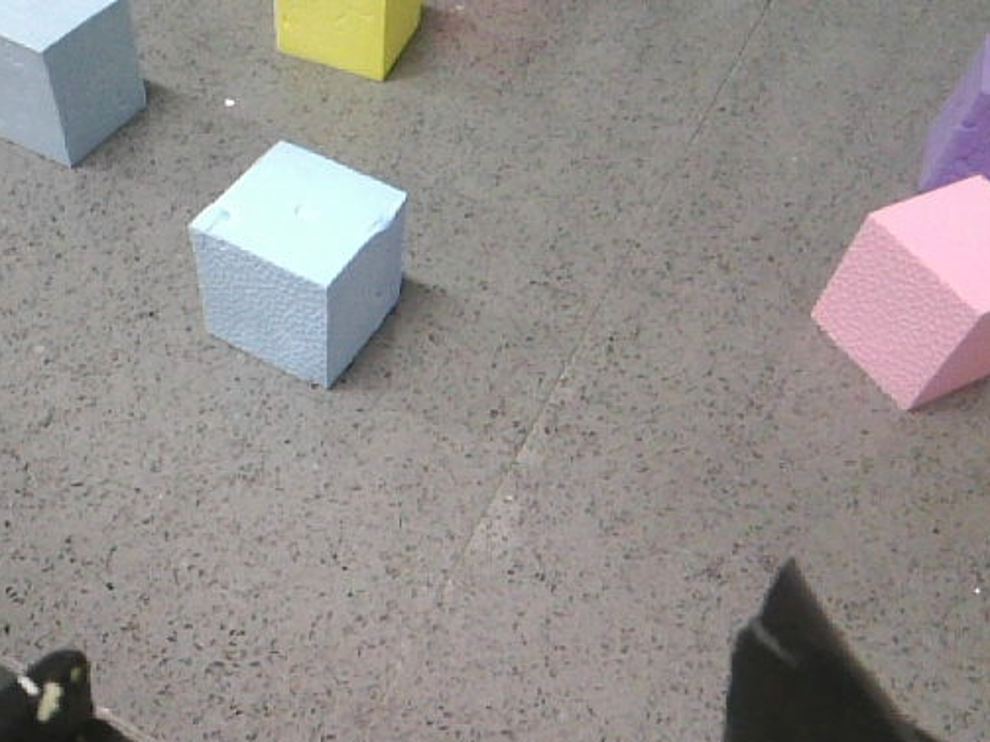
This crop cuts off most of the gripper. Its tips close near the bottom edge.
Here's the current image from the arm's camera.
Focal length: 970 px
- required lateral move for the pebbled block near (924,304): right
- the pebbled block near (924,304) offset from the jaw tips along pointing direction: 27.8 cm
